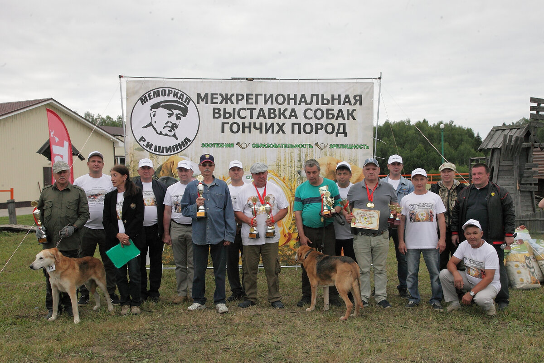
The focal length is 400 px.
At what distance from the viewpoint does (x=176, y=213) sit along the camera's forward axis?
5652 millimetres

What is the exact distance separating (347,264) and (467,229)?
4.93ft

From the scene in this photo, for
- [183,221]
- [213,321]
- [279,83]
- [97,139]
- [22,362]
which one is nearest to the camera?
[22,362]

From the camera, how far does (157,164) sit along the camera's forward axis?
24.0 feet

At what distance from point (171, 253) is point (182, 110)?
2.68 metres

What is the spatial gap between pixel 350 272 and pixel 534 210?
14.4 metres

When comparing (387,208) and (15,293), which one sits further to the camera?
(15,293)

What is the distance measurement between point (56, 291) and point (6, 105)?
2762 centimetres

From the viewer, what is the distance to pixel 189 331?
14.5 ft

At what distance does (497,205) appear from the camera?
503 centimetres

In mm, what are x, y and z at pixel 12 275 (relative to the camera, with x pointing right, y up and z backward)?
(-4731, -1706, -7340)

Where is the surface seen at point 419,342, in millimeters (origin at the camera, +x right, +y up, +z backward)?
(1459, -1593, -3980)

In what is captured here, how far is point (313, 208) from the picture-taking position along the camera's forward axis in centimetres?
532

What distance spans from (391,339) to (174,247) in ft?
10.3

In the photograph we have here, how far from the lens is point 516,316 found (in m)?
4.79

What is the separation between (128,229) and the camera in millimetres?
5004

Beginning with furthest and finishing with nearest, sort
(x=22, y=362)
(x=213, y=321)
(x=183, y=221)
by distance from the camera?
(x=183, y=221), (x=213, y=321), (x=22, y=362)

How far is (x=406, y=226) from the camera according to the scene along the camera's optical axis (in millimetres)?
5285

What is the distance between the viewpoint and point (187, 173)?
225 inches

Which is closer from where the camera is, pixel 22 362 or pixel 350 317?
pixel 22 362

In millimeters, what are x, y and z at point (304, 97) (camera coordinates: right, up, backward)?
(590, 1523, -7332)

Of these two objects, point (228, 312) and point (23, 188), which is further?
point (23, 188)

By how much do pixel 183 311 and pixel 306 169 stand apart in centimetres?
242
